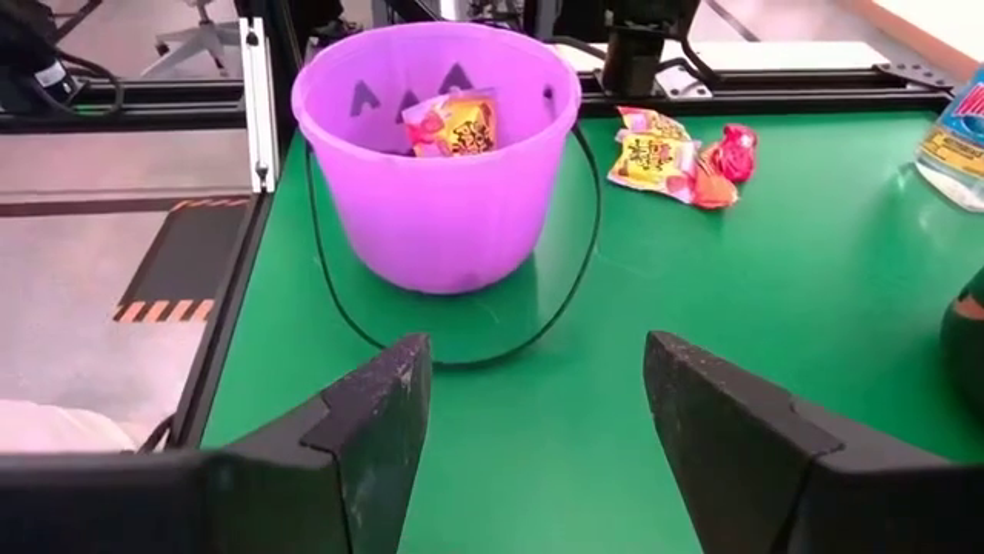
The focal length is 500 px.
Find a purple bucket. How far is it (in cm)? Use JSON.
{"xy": [442, 216], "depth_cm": 27.9}
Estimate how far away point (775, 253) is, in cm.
40.6
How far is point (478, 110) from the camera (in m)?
0.38
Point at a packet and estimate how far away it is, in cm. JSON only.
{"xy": [452, 122], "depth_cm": 37.8}
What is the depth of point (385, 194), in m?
0.27
